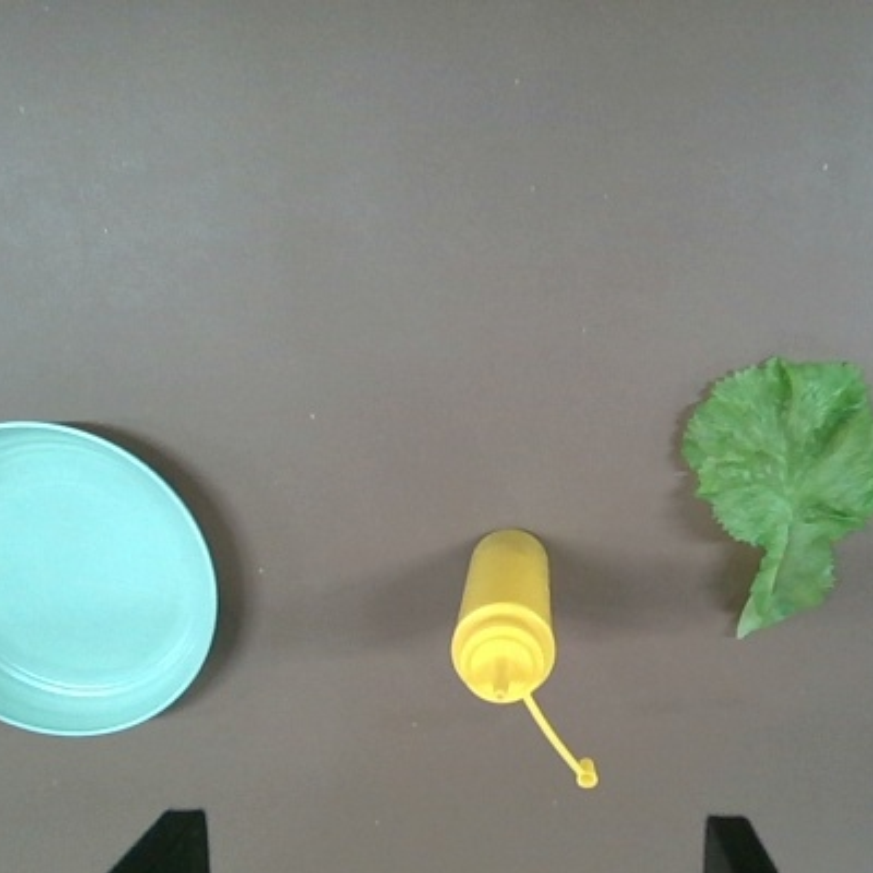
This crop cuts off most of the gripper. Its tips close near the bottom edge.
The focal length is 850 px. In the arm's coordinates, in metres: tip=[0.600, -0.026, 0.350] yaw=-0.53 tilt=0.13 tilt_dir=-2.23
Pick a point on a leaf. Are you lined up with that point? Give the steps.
Leaf: at (788, 448)
Going straight down, the gripper lands at: (505, 483)
Error right in the picture: about 0.164 m
Error up in the picture: about 0.021 m
Picture right, in the arm's axes = (cos(yaw), sin(yaw)) = (cos(-0.53), sin(-0.53)) = (0.863, -0.506)
Picture up, in the arm's axes = (-sin(yaw), cos(yaw)) = (0.506, 0.863)
Move = error right * picture right + error up * picture up = 0.164 * (0.863, -0.506) + 0.021 * (0.506, 0.863) = (0.152, -0.065) m
Goal = tip + move = (0.600, -0.026) + (0.152, -0.065) = (0.752, -0.091) m
Length of the move = sqrt(0.152^2 + (-0.065)^2) = 0.165 m
Lined up (within 0.02 m)? 0.165 >= 0.02, so no
